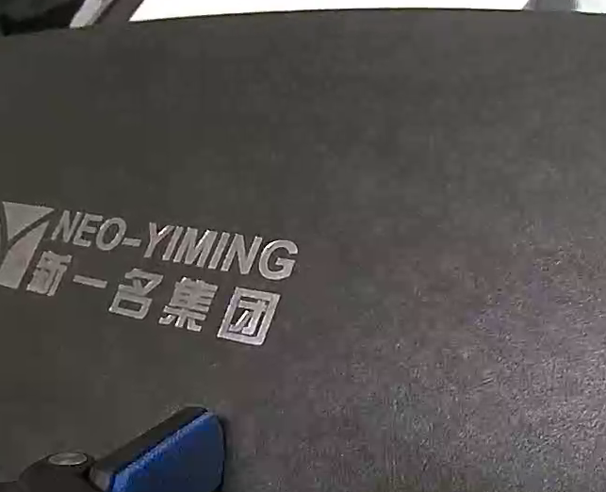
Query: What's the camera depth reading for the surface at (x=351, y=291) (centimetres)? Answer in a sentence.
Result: The depth of the surface at (x=351, y=291) is 14.8 cm.
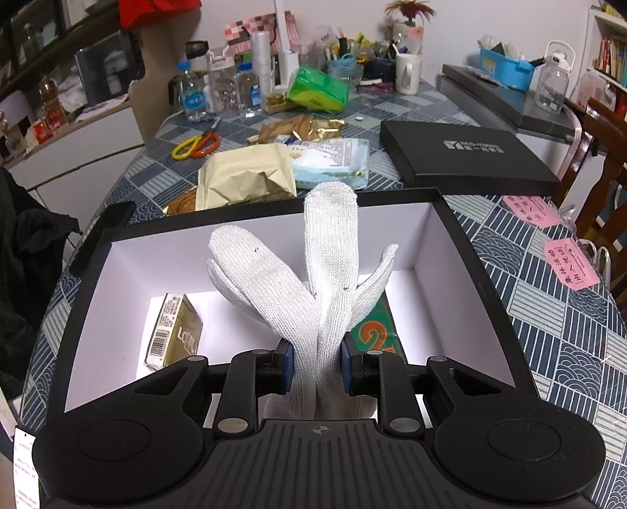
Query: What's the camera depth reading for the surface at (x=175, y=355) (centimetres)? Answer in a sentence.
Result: The depth of the surface at (x=175, y=355) is 21.9 cm.
